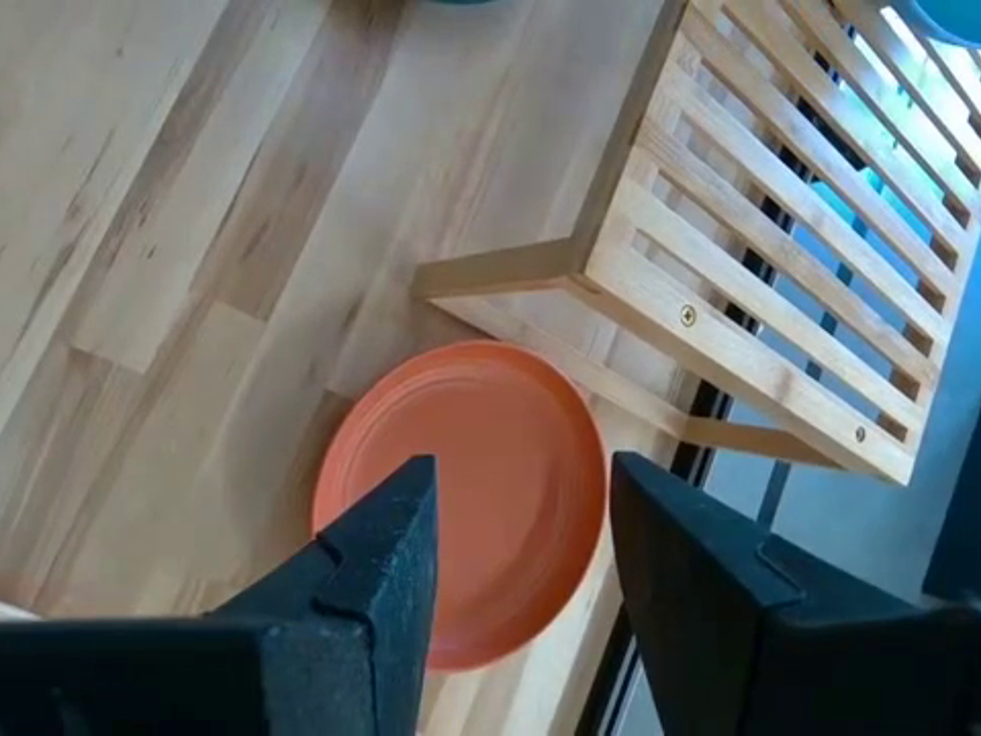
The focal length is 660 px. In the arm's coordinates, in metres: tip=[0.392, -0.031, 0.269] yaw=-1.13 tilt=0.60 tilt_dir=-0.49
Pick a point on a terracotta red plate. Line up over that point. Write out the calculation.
Terracotta red plate: pixel (477, 405)
Spot straight below the gripper: (234, 394)
Offset right in the image ≈ 0.142 m
Offset up in the image ≈ -0.009 m
Image right, in the arm's axes = (cos(yaw), sin(yaw)) = (cos(-1.13), sin(-1.13)) = (0.427, -0.904)
Image up, in the arm's axes = (-sin(yaw), cos(yaw)) = (0.904, 0.427)
Move = offset right * image right + offset up * image up = 0.142 * (0.427, -0.904) + (-0.009) * (0.904, 0.427) = (0.052, -0.132) m
Goal = tip + move = (0.392, -0.031) + (0.052, -0.132) = (0.444, -0.163) m
Length of the move = sqrt(0.052^2 + (-0.132)^2) = 0.142 m
Lined up before moving (within 0.02 m)? 0.142 >= 0.02, so no
